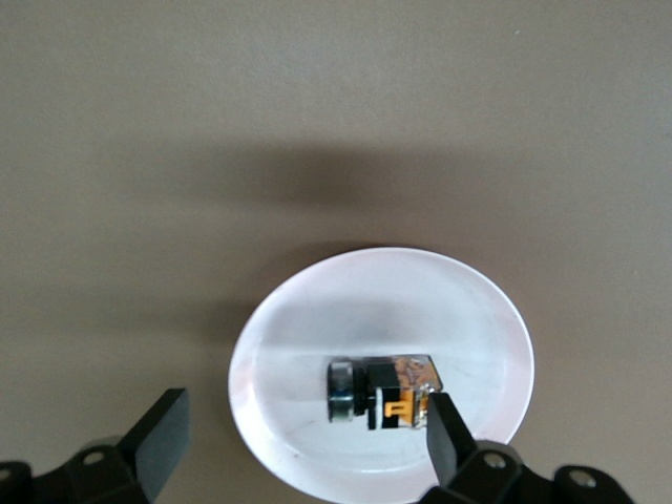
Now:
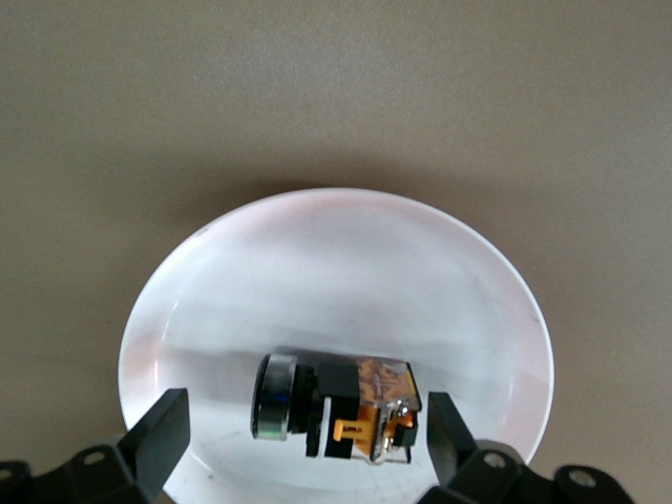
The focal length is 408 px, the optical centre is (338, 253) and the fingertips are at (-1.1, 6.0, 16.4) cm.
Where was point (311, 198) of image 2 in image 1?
[349, 255]
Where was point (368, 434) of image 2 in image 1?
[408, 409]
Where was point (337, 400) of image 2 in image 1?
[385, 390]
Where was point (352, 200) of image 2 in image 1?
[376, 252]
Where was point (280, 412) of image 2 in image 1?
[347, 402]
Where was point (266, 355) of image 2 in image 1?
[329, 363]
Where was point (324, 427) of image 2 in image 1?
[379, 409]
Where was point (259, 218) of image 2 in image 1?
[314, 272]
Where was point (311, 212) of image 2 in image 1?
[348, 262]
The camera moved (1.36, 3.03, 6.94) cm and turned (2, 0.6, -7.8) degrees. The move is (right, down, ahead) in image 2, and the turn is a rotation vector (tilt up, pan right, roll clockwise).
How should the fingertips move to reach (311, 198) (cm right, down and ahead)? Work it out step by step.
In image 1: (349, 255)
Lens distortion: small
With the camera's turn undone = (349, 255) rotated by (-2, -0.6, 7.8) degrees = (343, 270)
Shift in y = 270 - 198 = 72 px
Pixels from centre = 270 - 253 = 17 px
Depth = (focal length × move down - pixels from centre × move ahead) / shift = (408 × 3.03 - 17 × 6.94) / 72 = (1236.24 - 117.98) / 72 = 1118.26 / 72 = 15.5 cm
Right of the camera = (x - centre x) × depth / focal length = (311 - 338) × 15.5 / 408 = -1.0 cm
Down from the camera = (y - centre y) × depth / focal length = (198 - 253) × 15.5 / 408 = -2.1 cm
Offset = (right, down, depth) - fingertips = (-1.0, -2.1, 15.5) - (-1.1, 6.0, 16.4) = (0.1, -8.1, -0.9) cm
Between the fingers? no
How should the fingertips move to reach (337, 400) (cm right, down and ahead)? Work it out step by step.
In image 1: (385, 390)
Lens distortion: small
With the camera's turn undone = (385, 390) rotated by (-2, -0.6, 7.8) degrees = (361, 411)
Shift in x = 361 - 337 = 24 px
Pixels from centre = 361 - 338 = 23 px
Depth = (focal length × move right - pixels from centre × move ahead) / shift = (408 × 1.36 - 23 × 6.94) / 24 = (554.88 - 159.62) / 24 = 395.26 / 24 = 16.5 cm
Right of the camera = (x - centre x) × depth / focal length = (337 - 338) × 16.5 / 408 = 0.0 cm
Down from the camera = (y - centre y) × depth / focal length = (400 - 253) × 16.5 / 408 = 5.9 cm
Offset = (right, down, depth) - fingertips = (0.0, 5.9, 16.5) - (-1.1, 6.0, 16.4) = (1.1, -0.1, 0.1) cm
Between the fingers? yes
